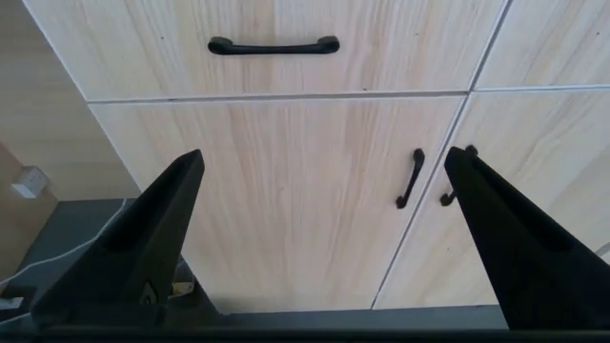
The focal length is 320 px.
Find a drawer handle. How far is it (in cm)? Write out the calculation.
Pixel: (221, 46)
Opposite edges: (208, 46), (339, 45)
Span in the image = sqrt((339 - 208)^2 + (46 - 45)^2) = 131 px
Actual span: about 13.2 cm
Depth = focal length * actual span / span in the image = 320 * 13.2 / 131 = 32.2 cm
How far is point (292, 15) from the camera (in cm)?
30.8
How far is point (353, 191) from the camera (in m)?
0.54
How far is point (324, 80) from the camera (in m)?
0.37
